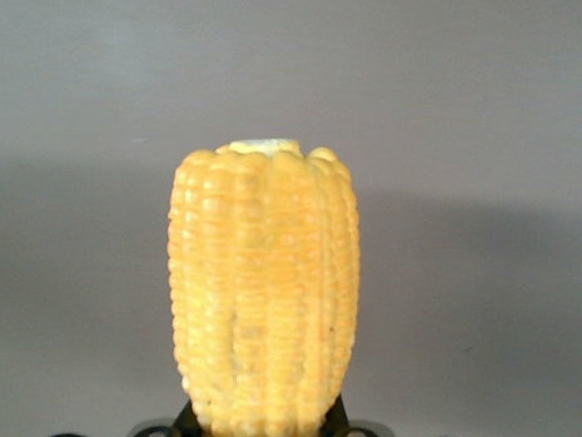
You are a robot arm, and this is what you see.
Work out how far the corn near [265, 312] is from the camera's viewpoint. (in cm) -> 11.7 cm.
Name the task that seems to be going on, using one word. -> Grasping
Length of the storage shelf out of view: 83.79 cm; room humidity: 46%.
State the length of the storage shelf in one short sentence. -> The storage shelf is 83.79 cm long.
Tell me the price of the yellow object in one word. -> Unknown
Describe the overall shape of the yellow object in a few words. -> Roughly cylindrical, narrowing toward the bottom
